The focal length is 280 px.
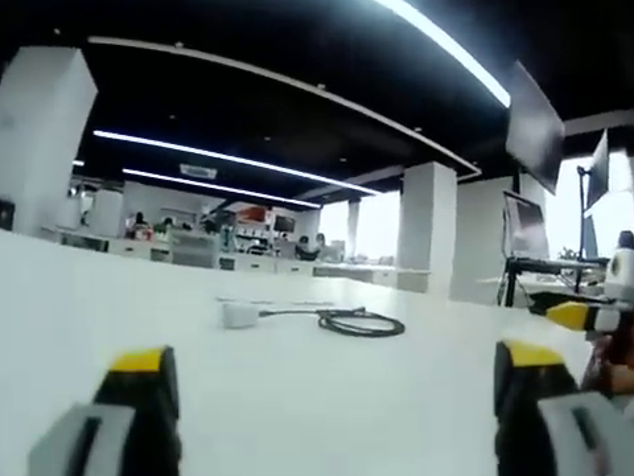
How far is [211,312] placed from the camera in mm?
454

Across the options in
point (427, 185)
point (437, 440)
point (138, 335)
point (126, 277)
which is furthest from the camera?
point (427, 185)

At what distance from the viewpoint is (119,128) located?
3.902 m

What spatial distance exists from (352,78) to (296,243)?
2.288 meters

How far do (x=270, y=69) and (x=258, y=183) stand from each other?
387.9 cm

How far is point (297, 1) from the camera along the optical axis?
1.727m

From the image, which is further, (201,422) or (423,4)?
(423,4)

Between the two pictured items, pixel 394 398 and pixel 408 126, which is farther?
pixel 408 126

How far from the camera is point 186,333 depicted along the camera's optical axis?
1.056 ft

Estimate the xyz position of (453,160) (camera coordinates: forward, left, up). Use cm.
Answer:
(455.4, -252.5, 140.8)

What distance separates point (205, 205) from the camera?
246.67 inches

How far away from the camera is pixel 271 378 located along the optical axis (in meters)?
0.244

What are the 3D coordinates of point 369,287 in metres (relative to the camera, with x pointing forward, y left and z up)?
(1.126, -0.214, -0.206)

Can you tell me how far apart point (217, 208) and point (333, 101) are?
417.9cm

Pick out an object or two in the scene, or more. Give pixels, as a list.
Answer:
- white desk (62,300)

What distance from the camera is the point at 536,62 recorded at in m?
1.744

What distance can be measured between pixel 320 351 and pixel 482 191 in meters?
5.691

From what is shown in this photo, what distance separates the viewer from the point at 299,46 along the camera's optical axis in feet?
7.639
